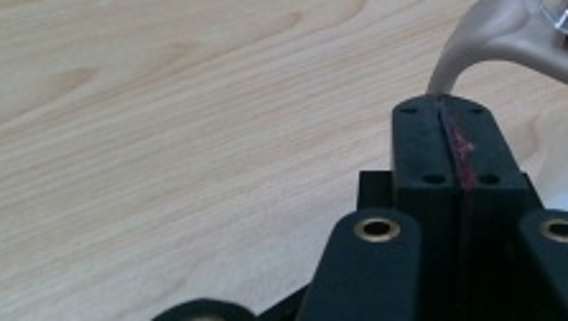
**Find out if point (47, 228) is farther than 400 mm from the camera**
no

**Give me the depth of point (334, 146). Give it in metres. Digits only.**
0.188

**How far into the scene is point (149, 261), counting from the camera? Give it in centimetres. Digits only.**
16.2

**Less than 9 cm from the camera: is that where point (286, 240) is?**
no

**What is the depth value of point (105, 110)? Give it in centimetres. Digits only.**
19.8

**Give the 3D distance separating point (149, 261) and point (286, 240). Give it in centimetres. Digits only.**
3.7

